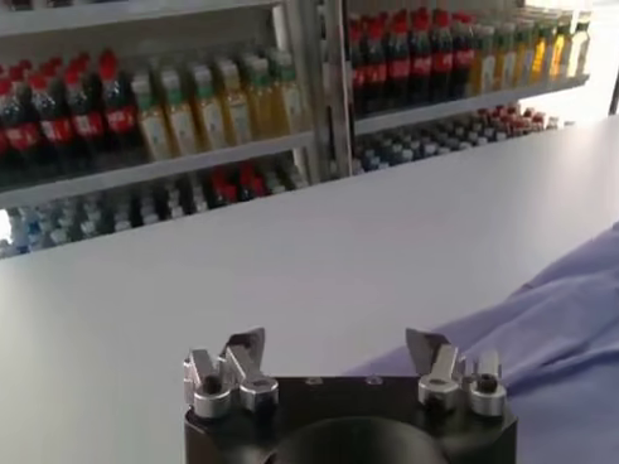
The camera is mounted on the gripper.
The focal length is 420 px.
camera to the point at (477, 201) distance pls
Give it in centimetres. The distance between the lens and the point at (477, 201) is 56 cm.
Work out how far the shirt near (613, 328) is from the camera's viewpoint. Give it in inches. The range from the camera to the shirt near (613, 328) is 13 in.
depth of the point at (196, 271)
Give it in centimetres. The point at (196, 271) lies at roughly 48 cm from the camera.
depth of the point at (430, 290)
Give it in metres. From the viewpoint of this photo, the point at (430, 290) is 0.41 m away.
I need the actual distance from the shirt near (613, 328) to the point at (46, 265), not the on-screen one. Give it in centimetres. In the real scene, the shirt near (613, 328) and the point at (46, 265) are separated by 62 cm, point to point.
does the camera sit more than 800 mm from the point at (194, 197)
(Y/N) Y
